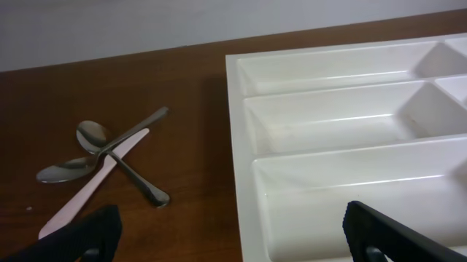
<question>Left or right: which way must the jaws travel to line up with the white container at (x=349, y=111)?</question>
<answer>Right</answer>
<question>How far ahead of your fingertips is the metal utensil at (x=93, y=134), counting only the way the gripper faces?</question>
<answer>About 219 millimeters</answer>
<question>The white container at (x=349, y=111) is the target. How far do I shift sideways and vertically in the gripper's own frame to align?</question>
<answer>154 millimeters to the right, then 43 millimeters down</answer>
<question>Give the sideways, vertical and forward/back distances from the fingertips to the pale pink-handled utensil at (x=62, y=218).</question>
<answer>183 millimeters to the left, then 121 millimeters down, then 112 millimeters forward</answer>
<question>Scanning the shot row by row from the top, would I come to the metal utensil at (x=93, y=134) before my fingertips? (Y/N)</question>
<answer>Y</answer>
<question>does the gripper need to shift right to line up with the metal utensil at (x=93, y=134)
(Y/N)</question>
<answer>N</answer>
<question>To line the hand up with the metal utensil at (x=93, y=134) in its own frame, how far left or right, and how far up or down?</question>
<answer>195 millimeters to the left, then 74 millimeters down</answer>
